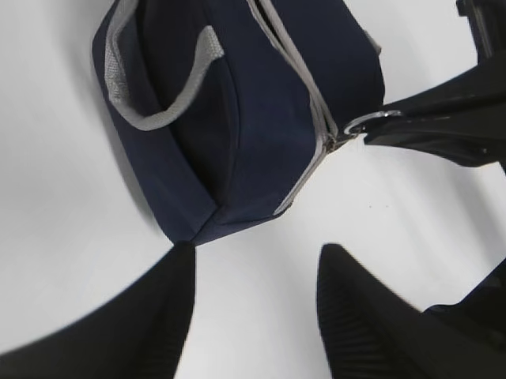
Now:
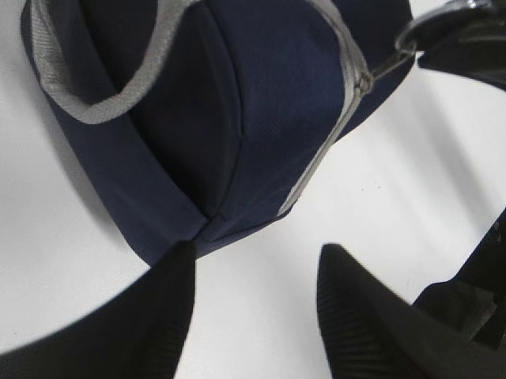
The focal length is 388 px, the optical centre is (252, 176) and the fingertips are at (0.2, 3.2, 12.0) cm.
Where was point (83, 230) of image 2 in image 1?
[127, 215]
